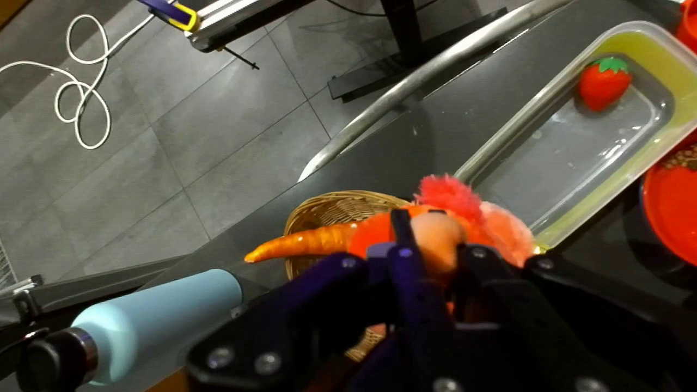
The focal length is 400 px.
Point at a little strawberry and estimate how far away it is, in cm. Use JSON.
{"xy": [604, 84], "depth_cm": 38.0}
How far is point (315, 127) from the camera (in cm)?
143.8
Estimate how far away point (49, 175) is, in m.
1.766
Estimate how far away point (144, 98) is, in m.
1.633
